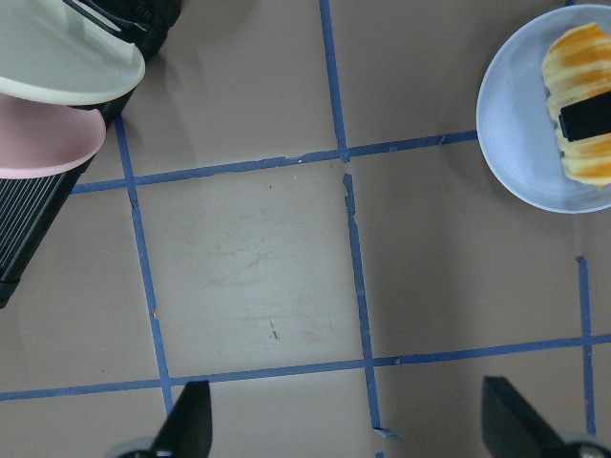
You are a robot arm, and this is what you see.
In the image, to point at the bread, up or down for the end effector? up
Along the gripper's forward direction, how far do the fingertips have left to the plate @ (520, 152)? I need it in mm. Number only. 313
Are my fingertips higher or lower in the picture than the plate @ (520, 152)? lower
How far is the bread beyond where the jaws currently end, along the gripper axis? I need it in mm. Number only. 269
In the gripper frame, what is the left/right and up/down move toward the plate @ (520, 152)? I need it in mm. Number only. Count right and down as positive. +205, -104
